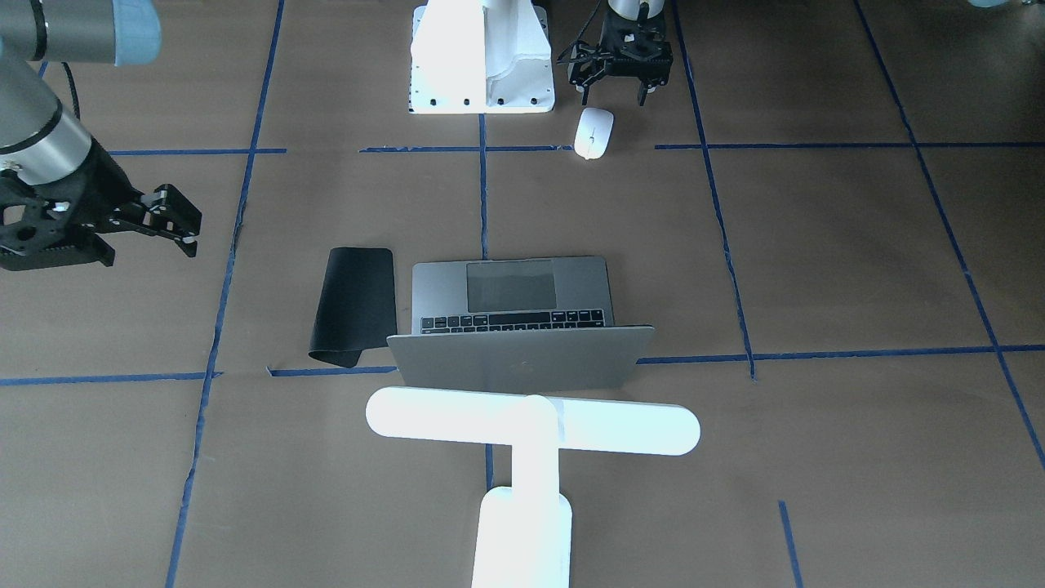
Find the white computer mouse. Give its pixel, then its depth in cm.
(595, 126), 100.1 cm
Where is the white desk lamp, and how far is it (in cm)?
(524, 532), 42.1 cm
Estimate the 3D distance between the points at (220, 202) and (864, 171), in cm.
112.0
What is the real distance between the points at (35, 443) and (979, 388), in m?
1.36
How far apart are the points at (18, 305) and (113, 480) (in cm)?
32.7
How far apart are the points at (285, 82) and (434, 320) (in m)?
0.56
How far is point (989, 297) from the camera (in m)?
0.92
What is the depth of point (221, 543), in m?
0.72
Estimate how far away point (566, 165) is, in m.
0.99
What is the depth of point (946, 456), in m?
0.81
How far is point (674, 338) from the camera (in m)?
0.87
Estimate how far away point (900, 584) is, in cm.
74.0
